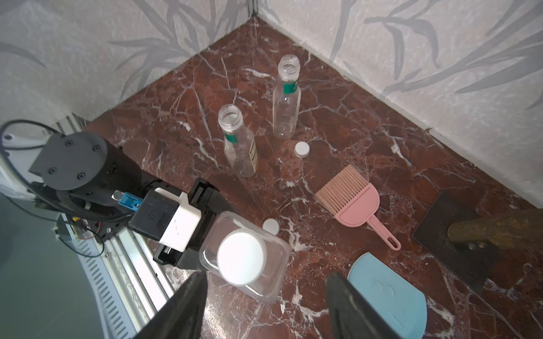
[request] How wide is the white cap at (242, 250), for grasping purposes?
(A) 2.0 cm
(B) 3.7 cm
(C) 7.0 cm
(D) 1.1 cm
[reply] (B) 3.7 cm
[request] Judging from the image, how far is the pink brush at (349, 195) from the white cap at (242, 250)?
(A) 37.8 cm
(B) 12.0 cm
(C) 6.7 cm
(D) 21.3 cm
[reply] (A) 37.8 cm
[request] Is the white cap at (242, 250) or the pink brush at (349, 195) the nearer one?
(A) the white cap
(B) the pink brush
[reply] (A) the white cap
